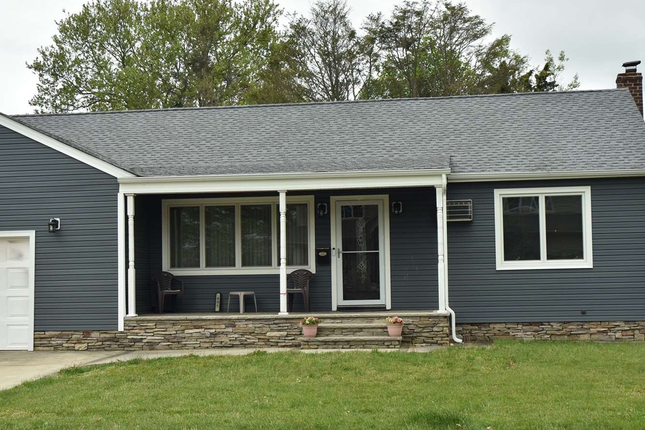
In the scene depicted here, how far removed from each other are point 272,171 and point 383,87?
19.7 m

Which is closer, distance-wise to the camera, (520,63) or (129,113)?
(129,113)

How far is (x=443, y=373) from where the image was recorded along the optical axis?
9081 millimetres

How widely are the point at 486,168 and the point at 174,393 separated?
773 centimetres

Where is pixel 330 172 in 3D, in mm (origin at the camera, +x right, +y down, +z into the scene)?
(140, -711, 12553)

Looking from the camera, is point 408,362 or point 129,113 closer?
point 408,362

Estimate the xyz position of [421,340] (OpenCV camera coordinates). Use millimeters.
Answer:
(1625, 2063, 12228)

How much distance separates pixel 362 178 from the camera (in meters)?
12.6

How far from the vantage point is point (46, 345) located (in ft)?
41.8

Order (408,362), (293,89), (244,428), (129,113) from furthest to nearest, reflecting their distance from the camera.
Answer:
(293,89) > (129,113) > (408,362) > (244,428)

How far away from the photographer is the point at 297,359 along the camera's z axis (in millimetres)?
10367

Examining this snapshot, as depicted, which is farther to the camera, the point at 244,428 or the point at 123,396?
the point at 123,396

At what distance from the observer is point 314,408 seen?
7.01 metres

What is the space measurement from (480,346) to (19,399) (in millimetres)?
7072

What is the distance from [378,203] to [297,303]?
2.42m

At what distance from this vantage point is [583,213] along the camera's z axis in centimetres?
1326

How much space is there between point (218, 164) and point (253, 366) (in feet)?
17.3

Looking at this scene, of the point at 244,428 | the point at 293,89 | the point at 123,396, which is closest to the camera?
the point at 244,428

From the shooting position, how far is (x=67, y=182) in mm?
12866

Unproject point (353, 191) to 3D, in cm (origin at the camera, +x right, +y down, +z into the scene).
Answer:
(58, -44, 1390)

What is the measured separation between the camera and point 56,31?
35.6m

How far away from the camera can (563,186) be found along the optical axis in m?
13.3

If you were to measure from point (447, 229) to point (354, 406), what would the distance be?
6.82 m
